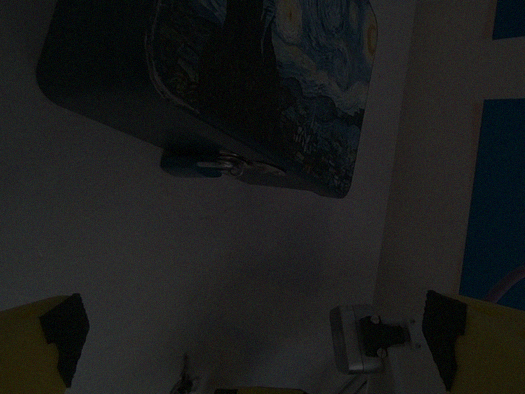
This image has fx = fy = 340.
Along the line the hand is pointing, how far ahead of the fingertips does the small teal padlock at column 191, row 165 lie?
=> Approx. 9.5cm
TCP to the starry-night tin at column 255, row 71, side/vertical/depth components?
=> 0.1cm right, 5.4cm up, 6.6cm forward
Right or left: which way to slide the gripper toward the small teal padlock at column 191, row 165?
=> Left
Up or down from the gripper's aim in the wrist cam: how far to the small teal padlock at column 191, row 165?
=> 0.4cm up
